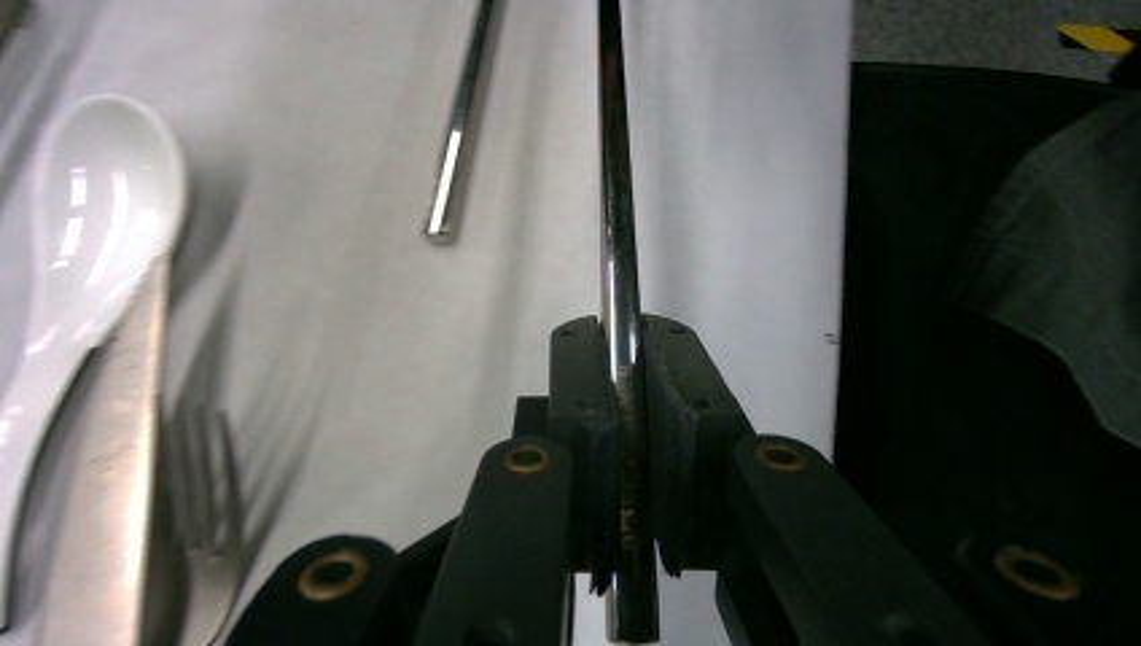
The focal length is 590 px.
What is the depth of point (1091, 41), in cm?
87.7
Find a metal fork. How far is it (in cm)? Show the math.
Pixel: (203, 464)
Endpoints: (176, 525), (240, 521)
Span in the image = √((240 − 176)² + (525 − 521)²) = 64 px
True span ≈ 1.6 cm
Distance from the camera = focal length × true span / span in the image = 590 × 1.6 / 64 = 14.8 cm
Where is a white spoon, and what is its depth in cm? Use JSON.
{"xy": [111, 168], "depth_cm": 15.5}
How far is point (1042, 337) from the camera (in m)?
0.185
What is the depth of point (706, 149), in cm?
16.7
